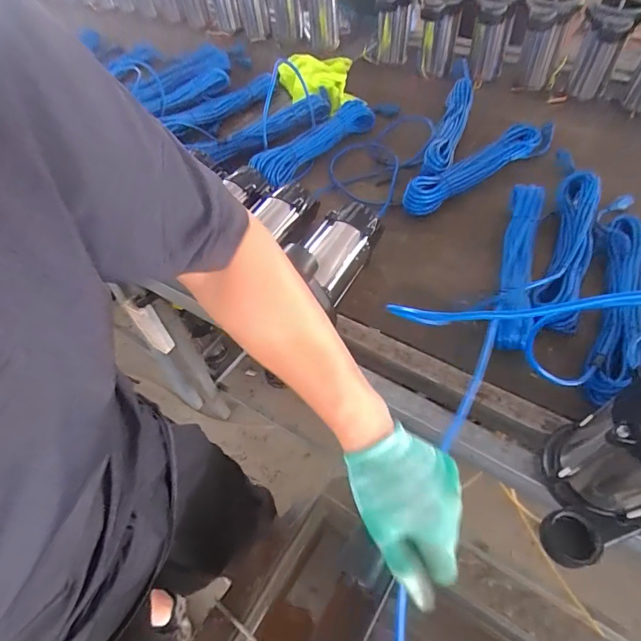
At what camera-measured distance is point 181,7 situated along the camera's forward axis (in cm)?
132.5

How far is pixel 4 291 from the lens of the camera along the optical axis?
0.203m

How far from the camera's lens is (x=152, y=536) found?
1.407ft

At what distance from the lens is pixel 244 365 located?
1527mm

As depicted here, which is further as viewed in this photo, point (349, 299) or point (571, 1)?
point (571, 1)

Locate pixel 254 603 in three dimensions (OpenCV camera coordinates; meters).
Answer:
(-0.074, 0.314, 0.455)

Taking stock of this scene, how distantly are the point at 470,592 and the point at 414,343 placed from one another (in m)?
0.321

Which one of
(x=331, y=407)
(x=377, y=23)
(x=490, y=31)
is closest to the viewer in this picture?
(x=331, y=407)

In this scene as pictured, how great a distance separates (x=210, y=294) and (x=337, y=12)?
3.632ft

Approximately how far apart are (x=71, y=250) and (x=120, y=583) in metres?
0.327

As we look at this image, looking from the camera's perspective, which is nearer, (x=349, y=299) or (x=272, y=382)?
(x=349, y=299)

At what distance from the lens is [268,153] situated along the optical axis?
84.7cm

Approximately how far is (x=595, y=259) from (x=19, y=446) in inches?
31.87

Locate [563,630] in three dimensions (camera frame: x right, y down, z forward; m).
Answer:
(0.251, 0.321, 0.425)

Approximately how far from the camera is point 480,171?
0.823m

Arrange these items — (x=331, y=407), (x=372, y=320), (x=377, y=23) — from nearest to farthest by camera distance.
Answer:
1. (x=331, y=407)
2. (x=372, y=320)
3. (x=377, y=23)

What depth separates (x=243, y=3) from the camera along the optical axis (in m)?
1.233

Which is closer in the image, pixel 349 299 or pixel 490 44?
pixel 349 299

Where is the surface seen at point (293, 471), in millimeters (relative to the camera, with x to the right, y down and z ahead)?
(-87, 482, 1306)

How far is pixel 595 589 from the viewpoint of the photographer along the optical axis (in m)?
1.124

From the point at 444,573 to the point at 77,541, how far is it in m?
0.292

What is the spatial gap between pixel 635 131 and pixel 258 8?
3.473ft

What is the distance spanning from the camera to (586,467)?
0.438 meters
